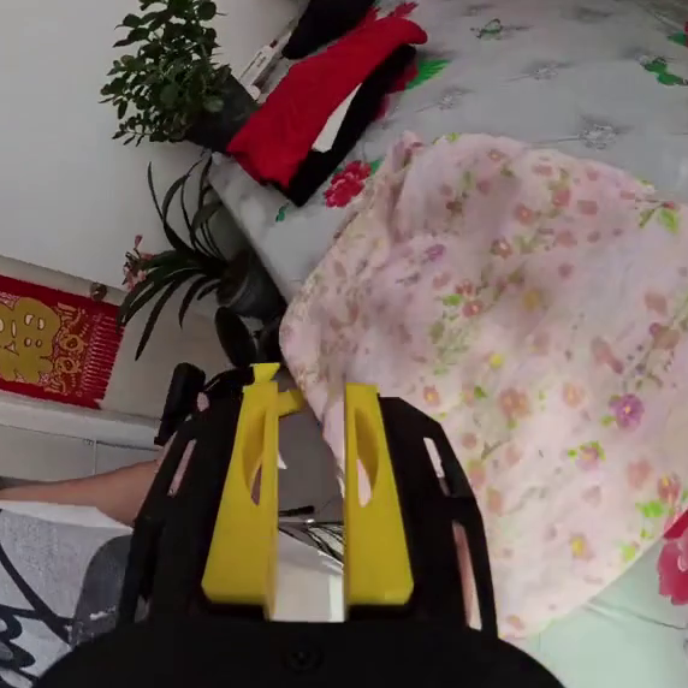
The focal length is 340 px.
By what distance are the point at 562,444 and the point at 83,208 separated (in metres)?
1.314

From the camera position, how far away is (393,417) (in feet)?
0.328

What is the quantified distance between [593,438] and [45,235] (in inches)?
55.30

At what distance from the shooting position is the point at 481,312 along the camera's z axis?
0.775ft

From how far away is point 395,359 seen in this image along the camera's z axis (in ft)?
0.891

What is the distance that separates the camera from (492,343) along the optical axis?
22.3 centimetres

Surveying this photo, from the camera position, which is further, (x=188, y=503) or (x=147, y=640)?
(x=188, y=503)

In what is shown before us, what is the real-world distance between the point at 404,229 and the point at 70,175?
3.694 feet

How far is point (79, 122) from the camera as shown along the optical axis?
72.1 centimetres

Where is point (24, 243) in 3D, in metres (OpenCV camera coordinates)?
(-1.070, -0.401, 0.814)

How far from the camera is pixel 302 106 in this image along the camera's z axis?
43.8cm

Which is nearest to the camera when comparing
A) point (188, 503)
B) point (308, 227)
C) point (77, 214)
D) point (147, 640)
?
point (147, 640)

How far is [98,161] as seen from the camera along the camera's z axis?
0.822m

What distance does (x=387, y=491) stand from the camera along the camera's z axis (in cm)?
7.6

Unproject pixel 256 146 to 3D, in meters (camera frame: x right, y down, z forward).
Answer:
(-0.130, -0.327, 0.497)

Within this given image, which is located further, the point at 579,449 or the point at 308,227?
the point at 308,227

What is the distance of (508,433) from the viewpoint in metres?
0.193

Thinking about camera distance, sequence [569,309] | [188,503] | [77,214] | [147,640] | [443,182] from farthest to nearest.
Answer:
[77,214]
[443,182]
[569,309]
[188,503]
[147,640]

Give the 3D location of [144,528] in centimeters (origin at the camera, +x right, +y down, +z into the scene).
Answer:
(-4.4, 4.0, 5.9)

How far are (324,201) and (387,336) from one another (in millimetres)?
247

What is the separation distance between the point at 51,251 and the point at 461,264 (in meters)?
1.291

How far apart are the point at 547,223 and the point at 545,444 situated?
155 millimetres

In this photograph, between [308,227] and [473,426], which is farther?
[308,227]
